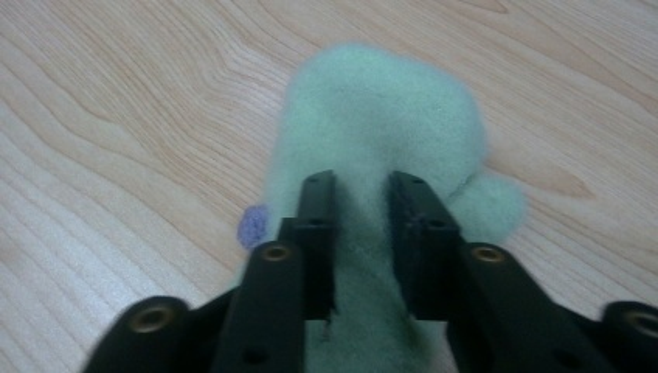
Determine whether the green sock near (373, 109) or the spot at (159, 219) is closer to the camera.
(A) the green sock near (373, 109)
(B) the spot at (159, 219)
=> (A)
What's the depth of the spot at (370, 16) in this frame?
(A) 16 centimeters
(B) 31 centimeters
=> (A)
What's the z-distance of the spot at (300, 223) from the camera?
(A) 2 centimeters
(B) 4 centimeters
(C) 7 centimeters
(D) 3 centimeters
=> (C)
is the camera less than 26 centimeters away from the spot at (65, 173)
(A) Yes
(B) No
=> (A)
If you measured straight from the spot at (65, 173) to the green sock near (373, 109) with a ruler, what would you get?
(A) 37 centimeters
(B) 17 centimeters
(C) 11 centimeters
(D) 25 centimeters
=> (C)
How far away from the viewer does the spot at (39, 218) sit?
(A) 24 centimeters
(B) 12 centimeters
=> (B)
